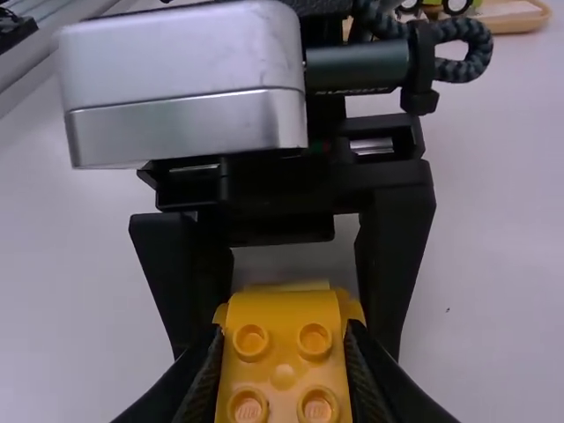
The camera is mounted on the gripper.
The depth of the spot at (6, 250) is 19.8 cm.
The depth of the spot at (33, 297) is 17.4 cm.
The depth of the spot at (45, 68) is 36.3 cm.
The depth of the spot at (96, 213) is 21.3 cm.
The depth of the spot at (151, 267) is 11.4 cm.
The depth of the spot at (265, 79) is 5.8 cm.
